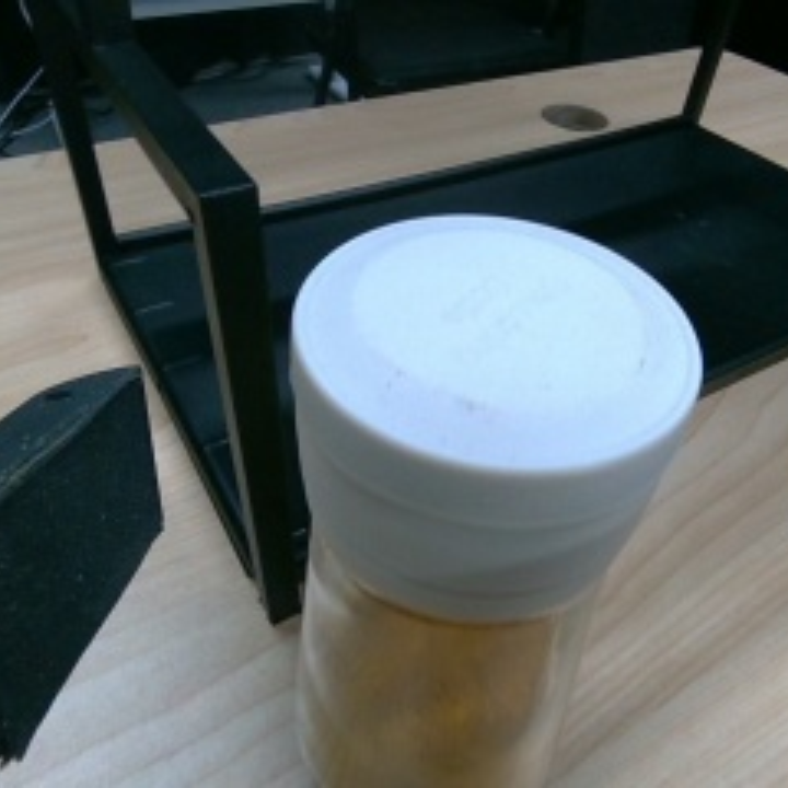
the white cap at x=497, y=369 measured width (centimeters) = 4.9
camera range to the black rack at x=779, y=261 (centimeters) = 35.7
